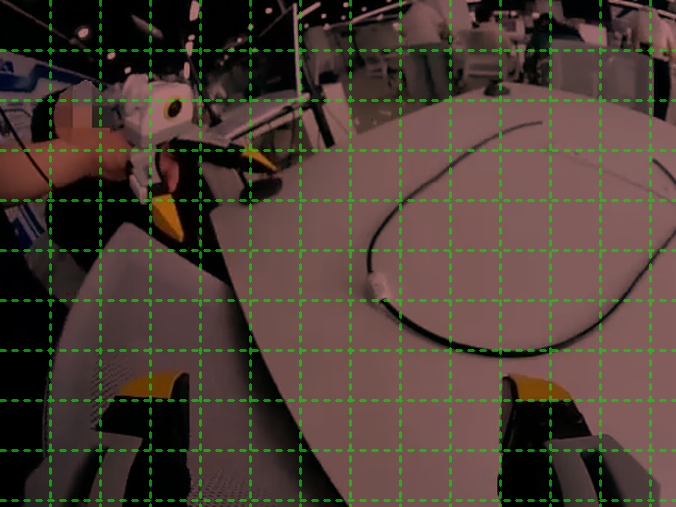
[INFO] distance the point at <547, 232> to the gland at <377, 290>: 0.22 m.
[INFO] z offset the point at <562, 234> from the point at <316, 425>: 0.06 m.
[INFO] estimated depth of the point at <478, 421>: 0.17 m.
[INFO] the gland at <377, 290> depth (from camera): 0.28 m.
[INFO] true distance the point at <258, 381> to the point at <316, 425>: 0.08 m.
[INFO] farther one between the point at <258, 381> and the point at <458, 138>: The point at <458, 138>.
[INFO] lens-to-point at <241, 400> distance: 0.25 m.
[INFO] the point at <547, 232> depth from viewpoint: 0.28 m.
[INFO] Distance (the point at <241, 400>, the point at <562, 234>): 0.39 m.
